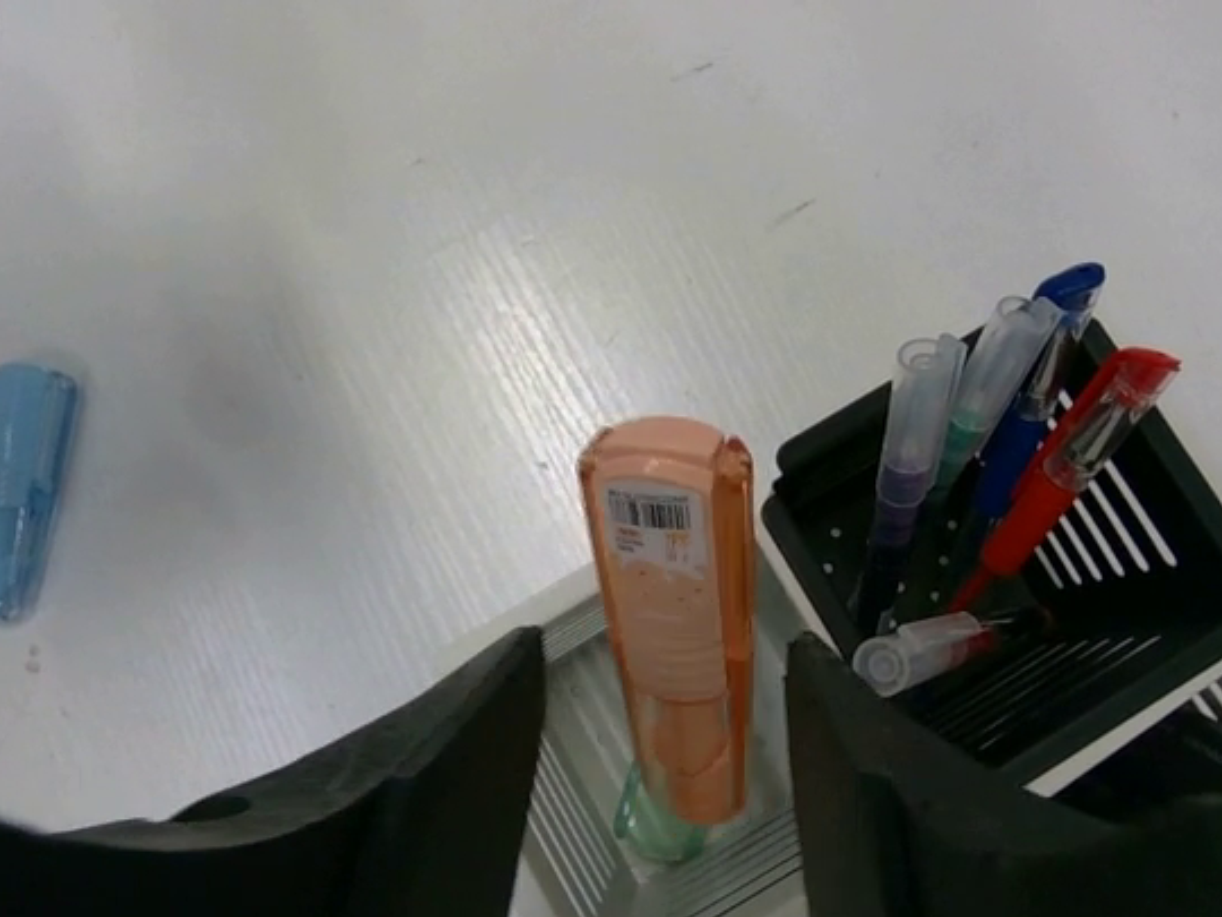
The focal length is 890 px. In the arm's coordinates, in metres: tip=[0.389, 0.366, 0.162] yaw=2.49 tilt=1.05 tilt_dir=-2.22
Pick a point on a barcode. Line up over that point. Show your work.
Barcode: pixel (627, 510)
Going straight down, the gripper lands at: (661, 651)
Gap right in the picture ≈ -0.003 m
Gap up in the picture ≈ 0.017 m
Picture right, in the arm's axes = (cos(yaw), sin(yaw)) = (cos(2.49), sin(2.49)) = (-0.795, 0.606)
Picture up, in the arm's axes = (-sin(yaw), cos(yaw)) = (-0.606, -0.795)
Move = gap right × picture right + gap up × picture up = -0.003 × (-0.795, 0.606) + 0.017 × (-0.606, -0.795) = (-0.008, -0.015) m
Target = tip + move = (0.389, 0.366) + (-0.008, -0.015) = (0.381, 0.351) m
Distance to move = √((-0.008)² + (-0.015)²) = 0.017 m
Lined up to begin with (within 0.02 m)? 0.017 < 0.02, so yes
